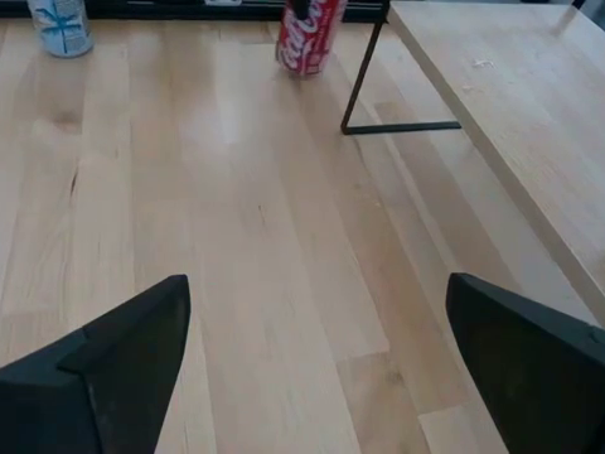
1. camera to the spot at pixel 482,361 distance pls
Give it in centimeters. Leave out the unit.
9.4
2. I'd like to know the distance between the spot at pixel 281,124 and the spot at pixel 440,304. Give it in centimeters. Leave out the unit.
24.9
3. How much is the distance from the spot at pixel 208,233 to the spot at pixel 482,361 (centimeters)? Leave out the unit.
28.5
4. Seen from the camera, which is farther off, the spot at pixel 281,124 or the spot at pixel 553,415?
spot at pixel 281,124
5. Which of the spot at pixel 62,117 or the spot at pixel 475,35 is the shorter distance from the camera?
spot at pixel 475,35
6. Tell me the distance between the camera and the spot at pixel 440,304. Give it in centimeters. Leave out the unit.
35.0
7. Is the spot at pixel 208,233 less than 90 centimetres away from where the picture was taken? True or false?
true
